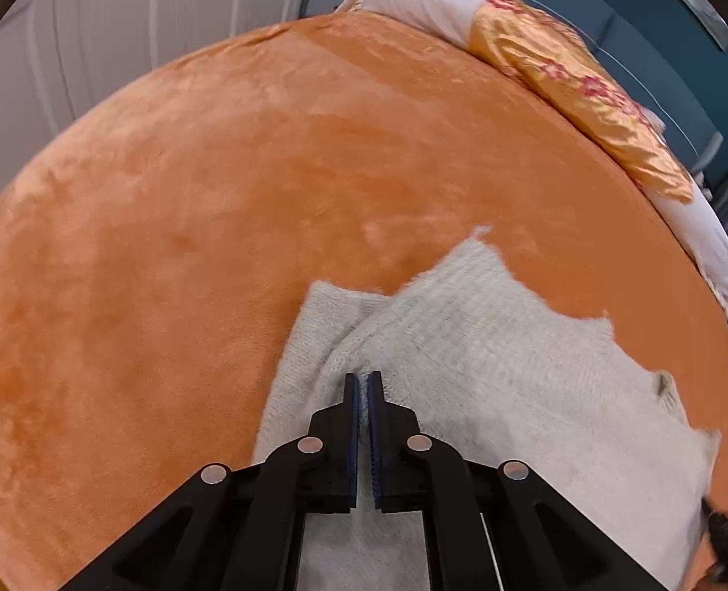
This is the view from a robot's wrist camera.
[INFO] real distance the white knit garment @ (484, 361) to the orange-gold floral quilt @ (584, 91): 78.6 cm
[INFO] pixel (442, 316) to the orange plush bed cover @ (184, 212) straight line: 15.4 cm
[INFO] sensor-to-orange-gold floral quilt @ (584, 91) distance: 47.9 cm
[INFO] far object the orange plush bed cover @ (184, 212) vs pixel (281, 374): the orange plush bed cover @ (184, 212)
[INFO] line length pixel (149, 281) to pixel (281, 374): 8.4 cm
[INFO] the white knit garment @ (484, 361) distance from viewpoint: 14.9 cm
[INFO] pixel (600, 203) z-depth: 34.4 cm
